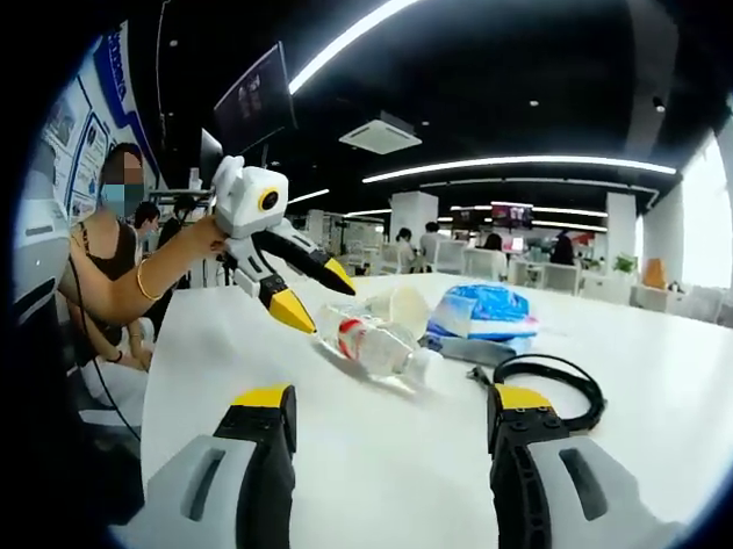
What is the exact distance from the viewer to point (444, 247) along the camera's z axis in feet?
10.644

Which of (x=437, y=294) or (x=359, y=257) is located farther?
(x=359, y=257)

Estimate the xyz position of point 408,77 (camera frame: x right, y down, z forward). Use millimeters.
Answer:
(411, -2248, 2112)

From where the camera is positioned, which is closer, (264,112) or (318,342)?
(318,342)

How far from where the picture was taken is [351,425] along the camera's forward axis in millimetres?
164

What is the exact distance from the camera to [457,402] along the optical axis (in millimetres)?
192

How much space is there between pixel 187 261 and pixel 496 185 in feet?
18.903

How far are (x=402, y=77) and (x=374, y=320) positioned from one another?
2.982m

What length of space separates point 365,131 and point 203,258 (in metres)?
3.716

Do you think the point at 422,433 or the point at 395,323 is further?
the point at 395,323

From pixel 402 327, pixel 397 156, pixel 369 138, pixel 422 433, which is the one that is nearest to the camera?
pixel 422 433

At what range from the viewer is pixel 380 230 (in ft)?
18.563

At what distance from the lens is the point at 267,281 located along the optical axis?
23.4 cm

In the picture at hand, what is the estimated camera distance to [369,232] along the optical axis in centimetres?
556.1

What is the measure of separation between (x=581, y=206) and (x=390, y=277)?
542.3 centimetres

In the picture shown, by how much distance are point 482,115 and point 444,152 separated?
4.630 feet

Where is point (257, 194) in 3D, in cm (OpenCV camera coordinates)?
(-11.2, -8.1, 22.5)

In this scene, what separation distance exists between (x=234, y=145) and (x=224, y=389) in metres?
1.103

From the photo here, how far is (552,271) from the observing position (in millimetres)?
2070

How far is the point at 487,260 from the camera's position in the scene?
2551 millimetres

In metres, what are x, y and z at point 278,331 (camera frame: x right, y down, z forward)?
(-0.134, 0.085, 0.350)

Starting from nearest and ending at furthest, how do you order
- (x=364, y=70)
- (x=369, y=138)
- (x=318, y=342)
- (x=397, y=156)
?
(x=318, y=342), (x=364, y=70), (x=369, y=138), (x=397, y=156)

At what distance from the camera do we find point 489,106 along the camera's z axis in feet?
7.561
